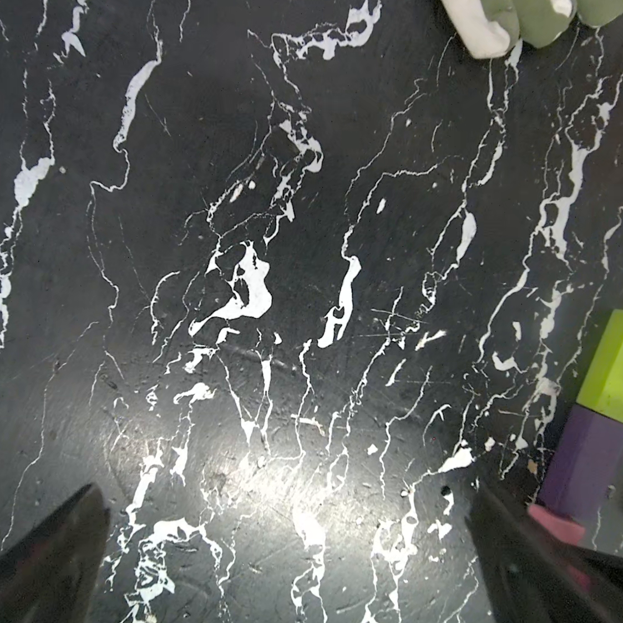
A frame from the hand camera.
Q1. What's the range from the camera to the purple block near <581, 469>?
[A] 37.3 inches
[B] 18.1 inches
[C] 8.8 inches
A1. [C]

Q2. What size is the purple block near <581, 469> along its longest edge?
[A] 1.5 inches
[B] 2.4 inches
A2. [B]

